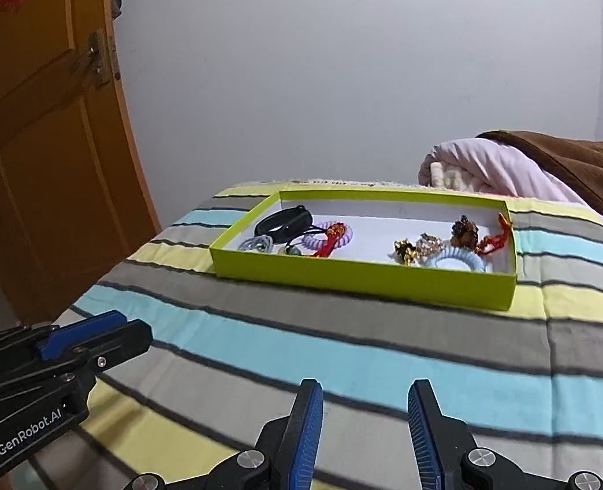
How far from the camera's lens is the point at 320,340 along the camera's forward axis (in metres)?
0.252

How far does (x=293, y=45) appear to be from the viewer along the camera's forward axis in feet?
3.851

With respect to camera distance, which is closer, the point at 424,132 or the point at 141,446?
the point at 141,446

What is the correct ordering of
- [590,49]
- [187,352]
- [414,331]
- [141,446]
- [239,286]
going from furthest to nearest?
[590,49] > [239,286] > [187,352] > [414,331] > [141,446]

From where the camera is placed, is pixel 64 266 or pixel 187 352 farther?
pixel 64 266

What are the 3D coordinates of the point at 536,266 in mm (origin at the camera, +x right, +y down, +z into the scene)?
(216, 13, 277)

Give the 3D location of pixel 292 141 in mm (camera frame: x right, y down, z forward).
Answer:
(-44, -405, 1352)

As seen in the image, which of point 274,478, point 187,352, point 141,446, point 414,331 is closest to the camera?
point 274,478

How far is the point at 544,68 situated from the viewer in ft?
3.822

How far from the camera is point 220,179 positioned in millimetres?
1413

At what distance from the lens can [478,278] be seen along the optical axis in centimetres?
23.5

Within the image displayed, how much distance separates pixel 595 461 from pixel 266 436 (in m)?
0.180

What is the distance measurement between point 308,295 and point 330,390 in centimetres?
10.4

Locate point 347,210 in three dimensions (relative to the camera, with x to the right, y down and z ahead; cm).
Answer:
(5.5, -4.2, 42.5)

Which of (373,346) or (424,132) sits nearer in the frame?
(373,346)

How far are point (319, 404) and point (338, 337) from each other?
14.6 centimetres

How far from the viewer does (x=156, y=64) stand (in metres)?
1.170

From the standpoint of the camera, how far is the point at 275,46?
117.4 centimetres

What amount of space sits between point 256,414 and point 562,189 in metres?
0.571

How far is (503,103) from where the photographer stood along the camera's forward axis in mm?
1256

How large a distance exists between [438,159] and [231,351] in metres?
0.656

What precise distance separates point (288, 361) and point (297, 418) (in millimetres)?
151

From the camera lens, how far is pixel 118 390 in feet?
0.792
